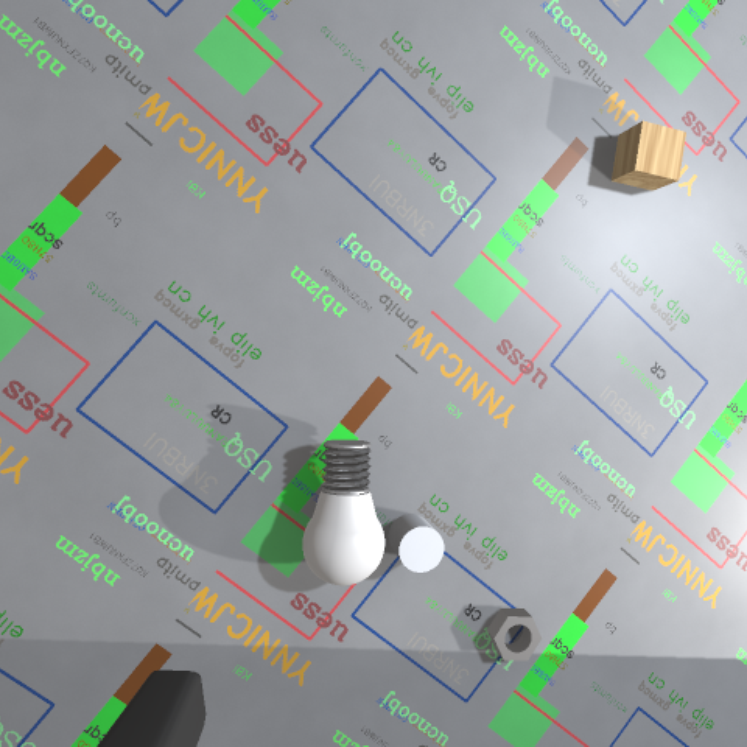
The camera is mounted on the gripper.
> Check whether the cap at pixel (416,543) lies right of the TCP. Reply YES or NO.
NO
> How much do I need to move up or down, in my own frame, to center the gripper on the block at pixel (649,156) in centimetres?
Shift 4.5 centimetres up to line up.
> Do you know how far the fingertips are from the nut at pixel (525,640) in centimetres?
My estimate: 35.0 centimetres.
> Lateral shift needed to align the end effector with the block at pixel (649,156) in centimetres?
Something like 11.3 centimetres right.
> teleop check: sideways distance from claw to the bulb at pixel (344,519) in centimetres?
From here, 5.5 centimetres left.
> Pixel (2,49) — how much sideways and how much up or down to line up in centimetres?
Needs 22.3 centimetres left and 9.9 centimetres up to point at pixel (2,49).
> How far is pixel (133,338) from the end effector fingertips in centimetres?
Around 32.9 centimetres to pixel (133,338).
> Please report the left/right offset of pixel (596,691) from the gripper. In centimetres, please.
It comes to 9.2 centimetres right.
